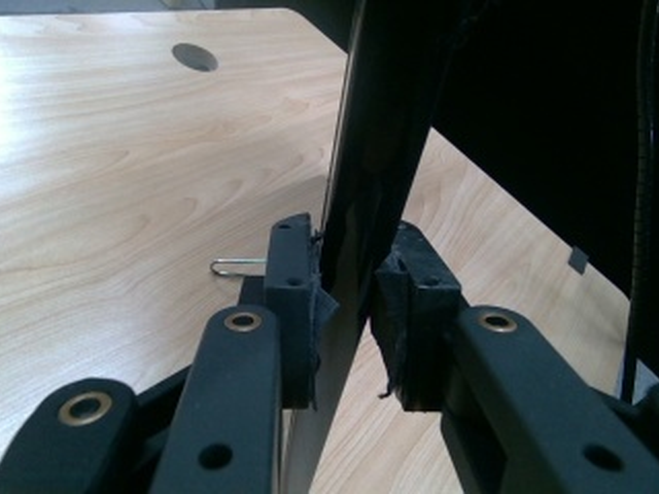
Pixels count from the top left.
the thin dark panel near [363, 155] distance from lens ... 7.7 centimetres
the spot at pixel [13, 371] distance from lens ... 21.2 centimetres
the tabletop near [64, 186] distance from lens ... 29.1 centimetres
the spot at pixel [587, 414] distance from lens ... 5.7 centimetres
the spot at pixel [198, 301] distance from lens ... 28.4 centimetres
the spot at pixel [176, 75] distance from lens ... 42.5 centimetres
